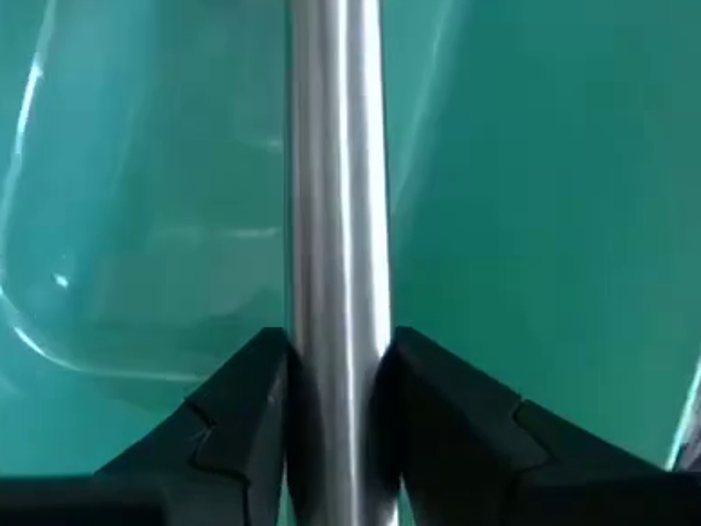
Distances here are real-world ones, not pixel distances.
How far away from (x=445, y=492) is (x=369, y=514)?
0.067 ft

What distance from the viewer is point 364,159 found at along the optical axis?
0.099 meters

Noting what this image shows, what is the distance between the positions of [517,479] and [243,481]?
0.027m

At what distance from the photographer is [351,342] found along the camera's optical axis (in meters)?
0.095

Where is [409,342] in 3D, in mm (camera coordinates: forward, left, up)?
(98, -9, -13)

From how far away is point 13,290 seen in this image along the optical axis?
6.78 inches

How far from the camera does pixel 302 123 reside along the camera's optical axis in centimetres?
9.9

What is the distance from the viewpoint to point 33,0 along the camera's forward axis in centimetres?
15.5

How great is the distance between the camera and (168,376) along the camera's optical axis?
201 millimetres

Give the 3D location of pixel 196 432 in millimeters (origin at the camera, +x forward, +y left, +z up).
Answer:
(65, 18, -19)

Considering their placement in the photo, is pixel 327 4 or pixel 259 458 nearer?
pixel 259 458

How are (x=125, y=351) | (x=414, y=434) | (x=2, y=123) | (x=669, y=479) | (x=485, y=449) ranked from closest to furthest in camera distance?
(x=669, y=479) < (x=485, y=449) < (x=414, y=434) < (x=2, y=123) < (x=125, y=351)

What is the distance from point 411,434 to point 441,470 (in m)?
0.012

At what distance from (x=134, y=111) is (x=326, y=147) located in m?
0.106

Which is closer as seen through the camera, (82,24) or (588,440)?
(588,440)

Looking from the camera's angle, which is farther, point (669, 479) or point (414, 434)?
point (414, 434)

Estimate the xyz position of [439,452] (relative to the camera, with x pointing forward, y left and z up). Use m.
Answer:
(0.080, -0.012, -0.025)

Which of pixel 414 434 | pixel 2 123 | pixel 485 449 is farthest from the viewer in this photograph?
pixel 2 123

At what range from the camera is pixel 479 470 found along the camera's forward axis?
6.8 centimetres

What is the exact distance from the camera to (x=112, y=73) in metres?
0.172

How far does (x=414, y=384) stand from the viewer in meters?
0.088
